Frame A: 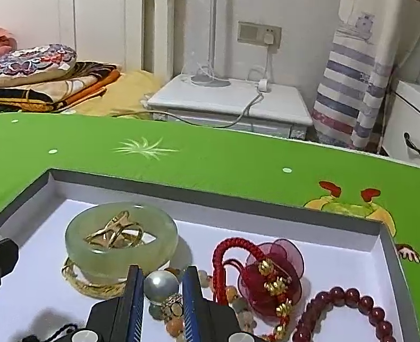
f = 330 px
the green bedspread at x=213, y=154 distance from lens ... 14.8 inches
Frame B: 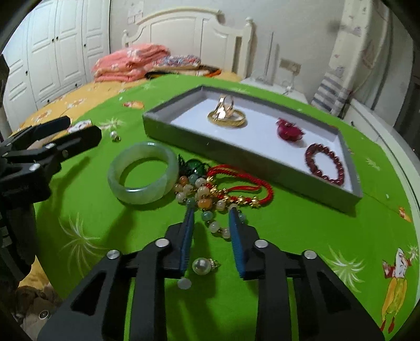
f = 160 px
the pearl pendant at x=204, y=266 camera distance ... 3.9 inches
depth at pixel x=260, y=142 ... 8.5 inches
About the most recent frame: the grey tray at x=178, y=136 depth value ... 7.2 inches
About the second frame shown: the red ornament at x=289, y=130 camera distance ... 8.4 inches
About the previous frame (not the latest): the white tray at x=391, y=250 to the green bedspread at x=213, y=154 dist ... 8.8 inches
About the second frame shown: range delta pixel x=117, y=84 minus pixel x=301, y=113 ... 30.5 inches
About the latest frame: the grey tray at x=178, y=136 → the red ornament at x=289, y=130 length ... 6.2 inches
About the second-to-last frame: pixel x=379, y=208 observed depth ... 12.2 inches
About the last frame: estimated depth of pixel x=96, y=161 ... 7.0 inches
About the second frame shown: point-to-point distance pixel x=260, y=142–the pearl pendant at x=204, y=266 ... 6.8 inches
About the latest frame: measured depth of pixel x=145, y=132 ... 8.2 inches
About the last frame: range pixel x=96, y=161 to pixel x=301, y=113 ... 13.2 inches
